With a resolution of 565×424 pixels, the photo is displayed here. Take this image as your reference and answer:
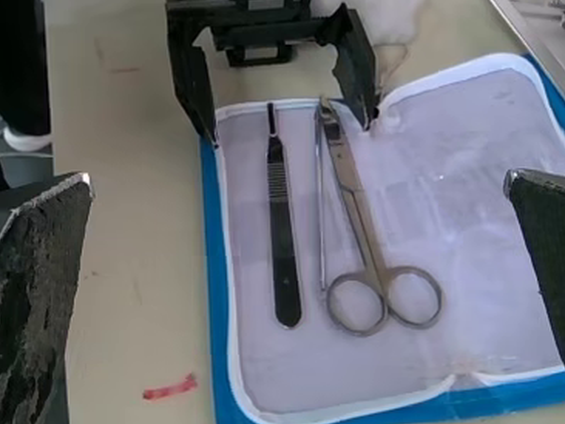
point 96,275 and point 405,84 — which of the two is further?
point 405,84

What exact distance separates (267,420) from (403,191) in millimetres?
124

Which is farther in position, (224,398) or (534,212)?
(224,398)

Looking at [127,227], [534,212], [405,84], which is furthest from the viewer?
[405,84]

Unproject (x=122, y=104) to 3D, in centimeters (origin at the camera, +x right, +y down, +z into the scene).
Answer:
(-9.3, -6.3, 34.4)

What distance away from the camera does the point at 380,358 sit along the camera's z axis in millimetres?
240

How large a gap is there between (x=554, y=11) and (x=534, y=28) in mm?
25

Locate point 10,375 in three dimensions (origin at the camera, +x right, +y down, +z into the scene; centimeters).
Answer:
(-3.1, 1.8, 6.8)

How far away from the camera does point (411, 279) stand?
0.856ft

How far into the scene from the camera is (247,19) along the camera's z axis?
300mm

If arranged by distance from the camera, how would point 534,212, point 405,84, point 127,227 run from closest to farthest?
point 534,212 → point 127,227 → point 405,84

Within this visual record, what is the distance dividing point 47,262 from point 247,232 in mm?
198

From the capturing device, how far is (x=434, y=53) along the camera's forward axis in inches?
14.26

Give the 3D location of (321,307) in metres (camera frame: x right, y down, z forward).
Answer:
(0.016, 0.038, 0.254)

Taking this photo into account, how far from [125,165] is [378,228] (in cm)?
13.3

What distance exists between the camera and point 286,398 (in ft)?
0.758

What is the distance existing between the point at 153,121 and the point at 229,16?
76 millimetres

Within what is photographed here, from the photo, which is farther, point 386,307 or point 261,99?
point 261,99

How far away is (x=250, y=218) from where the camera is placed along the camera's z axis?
28.3cm

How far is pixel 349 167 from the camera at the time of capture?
0.300m

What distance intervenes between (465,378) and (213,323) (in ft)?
0.321

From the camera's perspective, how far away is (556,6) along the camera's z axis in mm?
392

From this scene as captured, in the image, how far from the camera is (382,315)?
25.1 centimetres
